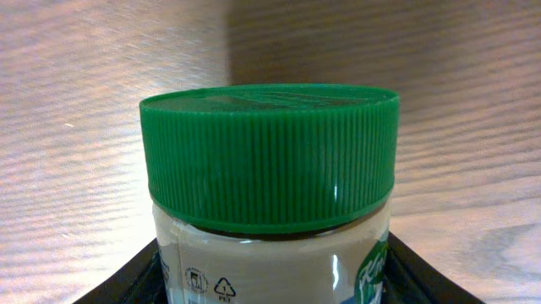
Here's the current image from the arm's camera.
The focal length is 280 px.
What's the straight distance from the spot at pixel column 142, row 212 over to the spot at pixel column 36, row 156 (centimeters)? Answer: Estimated: 6.0cm.
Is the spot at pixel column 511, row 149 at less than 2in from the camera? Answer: no
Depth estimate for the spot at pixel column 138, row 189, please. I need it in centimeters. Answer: It's about 14.7cm away.
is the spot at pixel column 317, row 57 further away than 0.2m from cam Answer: no
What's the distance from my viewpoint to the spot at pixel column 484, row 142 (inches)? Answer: Somewhere near 5.4in.
